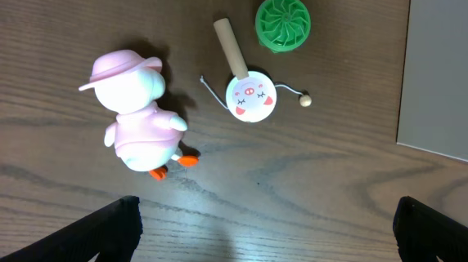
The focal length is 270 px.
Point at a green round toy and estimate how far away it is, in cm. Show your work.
Position in the image: (282, 24)
Edges: (255, 23), (310, 23)
Apparent size = 310 − 255 = 55 px
Real size ≈ 5.1 cm
Distance = focal length × real size ÷ apparent size = 270 × 5.1 ÷ 55 = 25.0 cm
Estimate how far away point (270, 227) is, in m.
0.280
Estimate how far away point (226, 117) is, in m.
0.267
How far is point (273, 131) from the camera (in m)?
0.274
